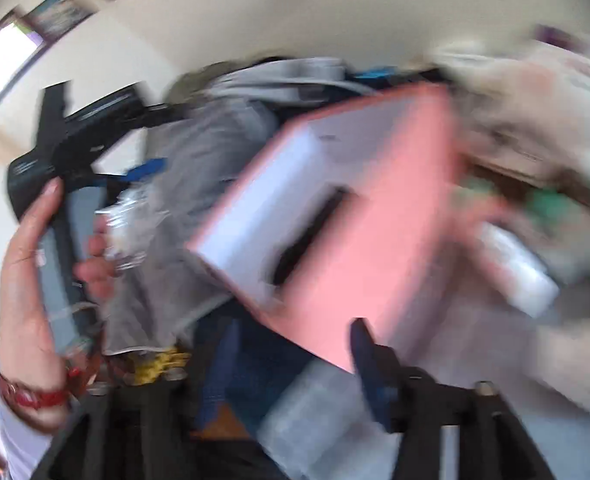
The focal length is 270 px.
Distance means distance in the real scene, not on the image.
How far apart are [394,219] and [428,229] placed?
0.062 meters

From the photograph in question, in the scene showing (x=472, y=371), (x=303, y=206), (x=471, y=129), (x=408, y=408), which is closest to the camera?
(x=408, y=408)

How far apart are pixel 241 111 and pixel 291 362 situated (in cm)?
46.8

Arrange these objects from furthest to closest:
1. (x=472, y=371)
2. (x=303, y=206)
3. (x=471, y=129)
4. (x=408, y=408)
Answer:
(x=303, y=206)
(x=471, y=129)
(x=472, y=371)
(x=408, y=408)

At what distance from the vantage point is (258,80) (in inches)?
19.52

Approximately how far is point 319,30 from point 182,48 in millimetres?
731

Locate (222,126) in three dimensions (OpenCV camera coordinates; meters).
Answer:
(-0.145, -0.229, 0.491)

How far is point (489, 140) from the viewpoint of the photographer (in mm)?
235

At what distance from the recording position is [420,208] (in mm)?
233

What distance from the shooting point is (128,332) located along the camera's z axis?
69.0 centimetres

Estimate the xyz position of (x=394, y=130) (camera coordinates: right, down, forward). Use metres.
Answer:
(0.144, -0.160, 0.348)

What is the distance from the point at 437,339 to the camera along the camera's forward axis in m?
0.196

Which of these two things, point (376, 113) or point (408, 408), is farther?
point (376, 113)

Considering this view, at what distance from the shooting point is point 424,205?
0.237 m

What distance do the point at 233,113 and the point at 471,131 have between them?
434mm

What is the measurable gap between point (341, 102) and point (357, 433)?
20.11 inches

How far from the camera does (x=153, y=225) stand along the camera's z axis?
0.601m

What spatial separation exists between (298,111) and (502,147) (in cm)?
40.5

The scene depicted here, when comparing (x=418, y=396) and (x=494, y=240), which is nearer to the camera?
(x=418, y=396)

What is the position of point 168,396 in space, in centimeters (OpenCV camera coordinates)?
(-3.9, 4.8, 6.6)

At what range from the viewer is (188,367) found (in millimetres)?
80

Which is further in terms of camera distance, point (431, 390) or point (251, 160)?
point (251, 160)

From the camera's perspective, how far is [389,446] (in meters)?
0.157
